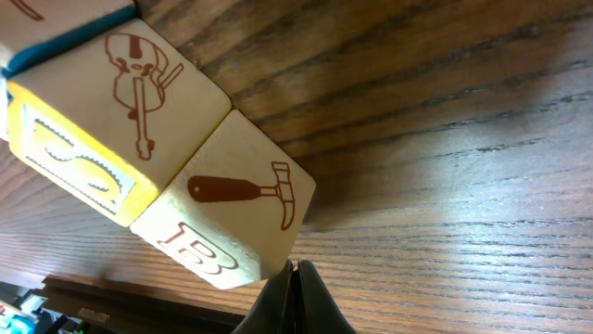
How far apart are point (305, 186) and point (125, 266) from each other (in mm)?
186

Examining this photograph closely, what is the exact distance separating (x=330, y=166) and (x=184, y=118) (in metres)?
0.038

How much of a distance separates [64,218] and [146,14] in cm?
17.0

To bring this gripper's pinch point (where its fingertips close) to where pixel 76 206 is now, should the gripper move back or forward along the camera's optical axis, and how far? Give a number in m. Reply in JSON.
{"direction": "forward", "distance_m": 0.067}

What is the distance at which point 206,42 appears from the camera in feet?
0.222

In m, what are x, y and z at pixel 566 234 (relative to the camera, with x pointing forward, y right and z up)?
(0.071, 0.065, -0.016)

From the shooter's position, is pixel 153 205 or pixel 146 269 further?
pixel 146 269

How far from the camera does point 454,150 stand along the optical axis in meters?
0.066

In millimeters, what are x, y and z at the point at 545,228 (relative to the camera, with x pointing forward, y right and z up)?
(72, 61, -15)

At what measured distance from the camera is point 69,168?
6.1 centimetres

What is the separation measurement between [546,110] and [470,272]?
0.057 metres

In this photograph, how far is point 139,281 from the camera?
0.222 metres

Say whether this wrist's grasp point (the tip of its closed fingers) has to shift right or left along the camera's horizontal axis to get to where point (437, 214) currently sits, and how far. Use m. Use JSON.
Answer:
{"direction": "right", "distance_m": 0.039}

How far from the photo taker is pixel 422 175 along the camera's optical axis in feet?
0.240

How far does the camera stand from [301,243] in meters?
0.112

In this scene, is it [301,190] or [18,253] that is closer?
[301,190]

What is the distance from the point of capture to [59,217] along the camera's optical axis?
0.183m

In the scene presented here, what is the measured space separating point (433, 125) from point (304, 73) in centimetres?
3.0

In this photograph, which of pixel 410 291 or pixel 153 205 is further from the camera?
pixel 410 291

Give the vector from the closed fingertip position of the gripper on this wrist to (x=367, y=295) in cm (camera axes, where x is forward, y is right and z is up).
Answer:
(2.8, 3.0, -1.8)

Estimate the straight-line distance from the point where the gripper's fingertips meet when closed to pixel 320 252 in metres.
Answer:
0.020

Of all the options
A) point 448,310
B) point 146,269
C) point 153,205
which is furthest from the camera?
point 146,269

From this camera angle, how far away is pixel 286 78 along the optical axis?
0.221 ft

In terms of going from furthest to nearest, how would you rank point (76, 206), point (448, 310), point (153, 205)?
1. point (76, 206)
2. point (448, 310)
3. point (153, 205)

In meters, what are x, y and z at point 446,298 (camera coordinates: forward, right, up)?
(0.106, 0.054, -0.047)

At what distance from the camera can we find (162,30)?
0.227 ft
